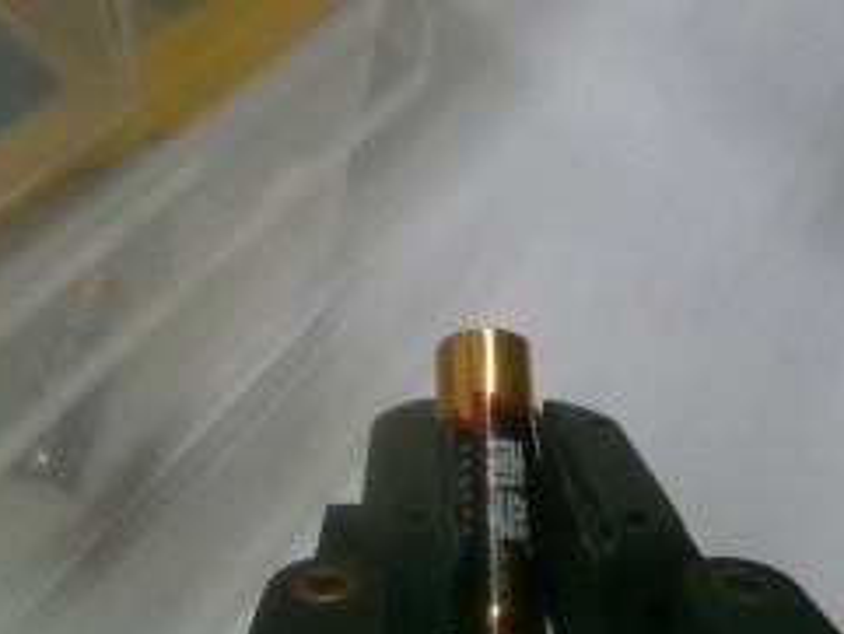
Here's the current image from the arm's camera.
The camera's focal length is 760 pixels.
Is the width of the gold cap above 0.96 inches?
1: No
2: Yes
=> 1
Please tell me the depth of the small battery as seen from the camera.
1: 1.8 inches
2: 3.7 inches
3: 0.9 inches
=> 2
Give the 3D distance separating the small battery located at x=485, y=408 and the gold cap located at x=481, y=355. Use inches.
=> 0.3 inches
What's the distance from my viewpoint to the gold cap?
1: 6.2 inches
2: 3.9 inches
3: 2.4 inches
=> 2
